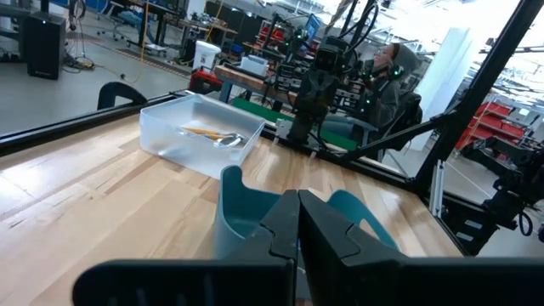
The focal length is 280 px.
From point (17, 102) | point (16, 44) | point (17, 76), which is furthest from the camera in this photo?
point (16, 44)

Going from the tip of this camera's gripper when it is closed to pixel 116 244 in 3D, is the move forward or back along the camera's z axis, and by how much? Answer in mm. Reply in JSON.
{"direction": "forward", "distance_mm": 178}

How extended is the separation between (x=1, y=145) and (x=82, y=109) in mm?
2616

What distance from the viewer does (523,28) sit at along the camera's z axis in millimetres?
603

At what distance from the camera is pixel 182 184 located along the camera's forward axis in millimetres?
426

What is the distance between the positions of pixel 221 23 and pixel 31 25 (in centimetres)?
262.9

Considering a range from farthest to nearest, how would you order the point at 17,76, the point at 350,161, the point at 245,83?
the point at 17,76, the point at 245,83, the point at 350,161

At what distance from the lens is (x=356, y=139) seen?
1816mm

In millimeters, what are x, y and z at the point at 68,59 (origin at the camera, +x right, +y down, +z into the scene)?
(-2564, -1200, 3397)

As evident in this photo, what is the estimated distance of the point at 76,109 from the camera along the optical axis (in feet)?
8.18

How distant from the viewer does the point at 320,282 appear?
0.07 metres

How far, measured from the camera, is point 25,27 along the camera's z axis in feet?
8.71

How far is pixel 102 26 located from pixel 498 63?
654.4 cm

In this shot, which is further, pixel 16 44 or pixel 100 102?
pixel 16 44

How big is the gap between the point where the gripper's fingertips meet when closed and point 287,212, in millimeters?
27

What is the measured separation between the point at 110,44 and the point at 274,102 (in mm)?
4528

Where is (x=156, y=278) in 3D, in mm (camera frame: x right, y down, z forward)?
(-15, 16, 35)

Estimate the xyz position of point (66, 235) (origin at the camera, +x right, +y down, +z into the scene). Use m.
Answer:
(-0.212, 0.082, 0.278)

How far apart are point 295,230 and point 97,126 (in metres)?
0.54

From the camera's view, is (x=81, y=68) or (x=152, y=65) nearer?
(x=81, y=68)

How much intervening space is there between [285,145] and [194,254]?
0.48 meters

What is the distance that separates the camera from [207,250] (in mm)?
326

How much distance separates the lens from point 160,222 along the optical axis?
0.34 metres

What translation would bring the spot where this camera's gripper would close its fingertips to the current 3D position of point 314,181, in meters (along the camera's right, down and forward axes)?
(0.079, 0.039, 0.500)

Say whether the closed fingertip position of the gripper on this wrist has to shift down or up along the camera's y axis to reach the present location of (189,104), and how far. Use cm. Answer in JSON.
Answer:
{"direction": "up", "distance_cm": 14.6}

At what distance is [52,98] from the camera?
2522 mm

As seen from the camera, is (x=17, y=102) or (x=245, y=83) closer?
(x=245, y=83)
